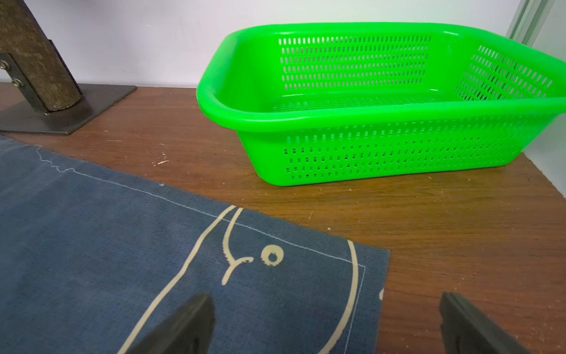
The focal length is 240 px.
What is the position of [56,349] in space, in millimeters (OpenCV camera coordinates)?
(-141, 101, 175)

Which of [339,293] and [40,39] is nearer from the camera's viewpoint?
[339,293]

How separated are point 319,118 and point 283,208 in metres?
0.098

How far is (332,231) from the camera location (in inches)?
8.71

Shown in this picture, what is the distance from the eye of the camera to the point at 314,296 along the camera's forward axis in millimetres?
181

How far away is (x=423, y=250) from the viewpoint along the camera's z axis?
0.659ft

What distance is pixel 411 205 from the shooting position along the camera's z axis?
0.235 metres

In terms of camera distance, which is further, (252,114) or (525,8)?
(525,8)

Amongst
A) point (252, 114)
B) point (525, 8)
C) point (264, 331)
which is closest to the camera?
point (264, 331)

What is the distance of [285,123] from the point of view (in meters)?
0.185

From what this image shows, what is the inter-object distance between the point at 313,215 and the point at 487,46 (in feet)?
1.110

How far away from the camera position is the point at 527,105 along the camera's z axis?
176mm

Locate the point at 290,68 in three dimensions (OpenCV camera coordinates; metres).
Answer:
(0.013, -0.157, 0.376)

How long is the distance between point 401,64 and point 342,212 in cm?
28.4

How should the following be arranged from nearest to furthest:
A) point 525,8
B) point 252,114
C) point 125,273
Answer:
point 252,114 → point 125,273 → point 525,8

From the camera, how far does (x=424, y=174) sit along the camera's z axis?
10.37 inches

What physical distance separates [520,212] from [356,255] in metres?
0.175

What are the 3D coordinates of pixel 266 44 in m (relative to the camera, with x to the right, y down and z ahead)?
(-0.022, -0.179, 0.352)

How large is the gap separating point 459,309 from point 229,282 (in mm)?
157

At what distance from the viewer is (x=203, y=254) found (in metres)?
0.213

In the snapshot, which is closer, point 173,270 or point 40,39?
point 173,270

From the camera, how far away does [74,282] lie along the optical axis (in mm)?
208

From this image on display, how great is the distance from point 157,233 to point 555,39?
0.554m
